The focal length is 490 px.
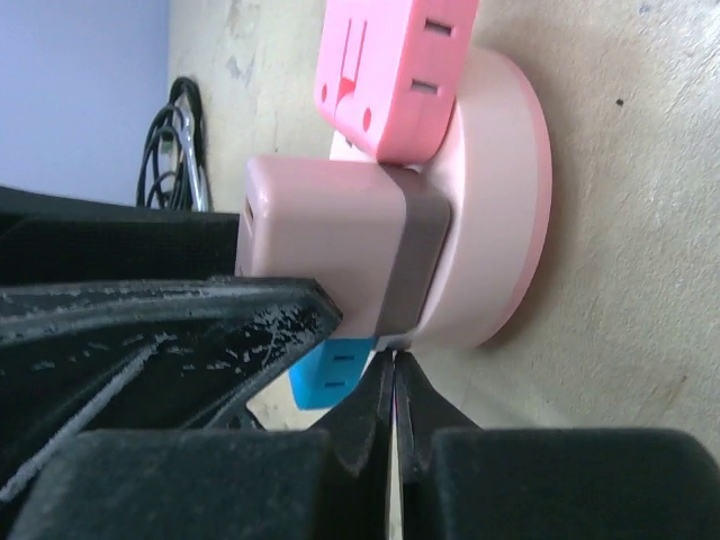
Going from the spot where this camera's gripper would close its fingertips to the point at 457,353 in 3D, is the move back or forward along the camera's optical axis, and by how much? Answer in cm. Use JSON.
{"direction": "forward", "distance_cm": 2.8}

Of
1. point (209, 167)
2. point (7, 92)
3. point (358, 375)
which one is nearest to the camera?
point (358, 375)

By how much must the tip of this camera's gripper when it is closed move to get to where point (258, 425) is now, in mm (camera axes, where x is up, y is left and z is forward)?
(-84, 83, 209)

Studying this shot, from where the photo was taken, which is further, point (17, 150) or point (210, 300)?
point (17, 150)

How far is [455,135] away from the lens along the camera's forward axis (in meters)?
0.115

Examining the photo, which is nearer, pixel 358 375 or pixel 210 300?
pixel 210 300

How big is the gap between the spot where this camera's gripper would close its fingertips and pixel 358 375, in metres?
0.016

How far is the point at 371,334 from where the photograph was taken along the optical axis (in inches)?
4.84

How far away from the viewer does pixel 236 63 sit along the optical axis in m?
0.393

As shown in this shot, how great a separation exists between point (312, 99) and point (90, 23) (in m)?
0.489

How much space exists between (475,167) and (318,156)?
0.169 metres

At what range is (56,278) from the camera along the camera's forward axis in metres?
0.122

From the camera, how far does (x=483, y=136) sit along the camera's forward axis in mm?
115

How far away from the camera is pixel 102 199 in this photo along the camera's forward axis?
2.146 ft

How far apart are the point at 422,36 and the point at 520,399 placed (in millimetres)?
108

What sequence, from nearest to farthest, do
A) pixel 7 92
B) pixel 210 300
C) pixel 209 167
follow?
1. pixel 210 300
2. pixel 209 167
3. pixel 7 92

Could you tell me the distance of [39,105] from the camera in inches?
23.82

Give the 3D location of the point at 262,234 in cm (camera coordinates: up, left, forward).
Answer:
(0.7, 1.9, 10.1)

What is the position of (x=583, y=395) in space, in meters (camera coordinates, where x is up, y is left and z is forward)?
(-0.035, -0.062, 0.130)

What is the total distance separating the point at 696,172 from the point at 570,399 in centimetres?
6.8

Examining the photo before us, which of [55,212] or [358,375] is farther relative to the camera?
[358,375]

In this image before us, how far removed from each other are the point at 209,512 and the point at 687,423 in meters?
0.116

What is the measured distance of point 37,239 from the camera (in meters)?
0.117

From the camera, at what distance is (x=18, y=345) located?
0.088m

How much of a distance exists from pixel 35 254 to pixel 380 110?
0.087 meters

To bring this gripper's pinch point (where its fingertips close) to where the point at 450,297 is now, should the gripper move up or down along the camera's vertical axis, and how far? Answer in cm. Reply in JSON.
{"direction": "up", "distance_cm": 2.1}

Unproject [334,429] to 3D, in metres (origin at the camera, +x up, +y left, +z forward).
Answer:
(-0.028, 0.004, 0.087)
